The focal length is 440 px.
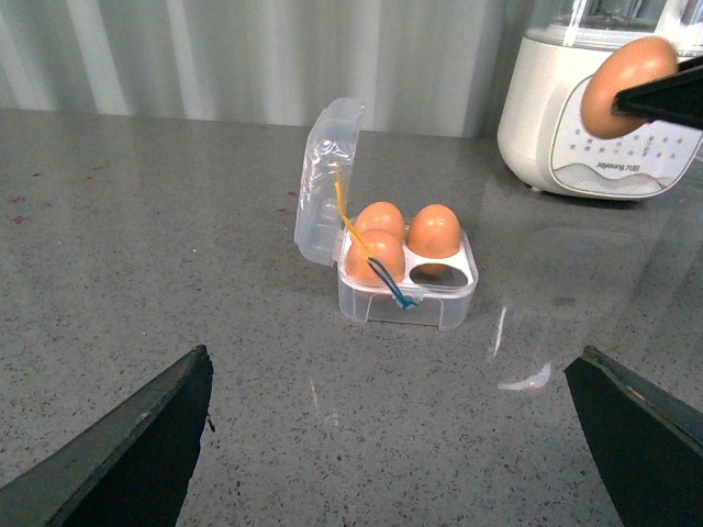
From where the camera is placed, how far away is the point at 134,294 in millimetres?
338

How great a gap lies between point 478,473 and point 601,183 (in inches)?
15.97

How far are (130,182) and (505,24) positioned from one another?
22.80 inches

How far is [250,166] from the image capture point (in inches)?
23.35

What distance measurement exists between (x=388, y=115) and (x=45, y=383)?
2.070 ft

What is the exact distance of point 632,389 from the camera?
82 millimetres

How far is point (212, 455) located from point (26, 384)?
5.08 inches

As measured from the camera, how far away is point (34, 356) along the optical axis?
279 mm

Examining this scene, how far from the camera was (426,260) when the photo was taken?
0.323 meters

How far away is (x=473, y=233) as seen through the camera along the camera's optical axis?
45.3 centimetres

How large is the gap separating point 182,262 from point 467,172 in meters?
0.403

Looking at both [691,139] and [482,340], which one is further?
[691,139]

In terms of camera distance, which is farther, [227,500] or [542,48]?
[542,48]

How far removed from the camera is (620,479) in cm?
8.5

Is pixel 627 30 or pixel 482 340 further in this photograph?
pixel 627 30

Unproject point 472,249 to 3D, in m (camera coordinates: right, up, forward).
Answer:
(0.118, 0.020, 0.423)

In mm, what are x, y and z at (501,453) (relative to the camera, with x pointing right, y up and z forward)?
(80, -98, 232)

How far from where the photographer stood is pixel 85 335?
0.975ft

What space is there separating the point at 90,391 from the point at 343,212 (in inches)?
7.29

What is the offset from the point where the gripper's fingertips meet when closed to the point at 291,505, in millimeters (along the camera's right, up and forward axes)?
(-37, -89, 102)

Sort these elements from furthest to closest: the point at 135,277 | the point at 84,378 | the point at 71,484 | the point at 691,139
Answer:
the point at 691,139, the point at 135,277, the point at 84,378, the point at 71,484

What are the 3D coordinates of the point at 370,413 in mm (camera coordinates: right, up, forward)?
(11, -82, 251)

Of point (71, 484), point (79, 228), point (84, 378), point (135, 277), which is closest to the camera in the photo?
point (71, 484)

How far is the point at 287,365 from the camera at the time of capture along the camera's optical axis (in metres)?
0.281

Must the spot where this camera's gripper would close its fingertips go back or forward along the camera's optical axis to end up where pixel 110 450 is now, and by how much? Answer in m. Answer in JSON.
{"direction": "back", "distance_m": 0.035}

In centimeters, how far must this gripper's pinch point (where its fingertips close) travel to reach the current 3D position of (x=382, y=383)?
17.7

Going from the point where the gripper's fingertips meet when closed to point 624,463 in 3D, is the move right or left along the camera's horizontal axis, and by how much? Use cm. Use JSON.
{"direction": "right", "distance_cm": 4.4}
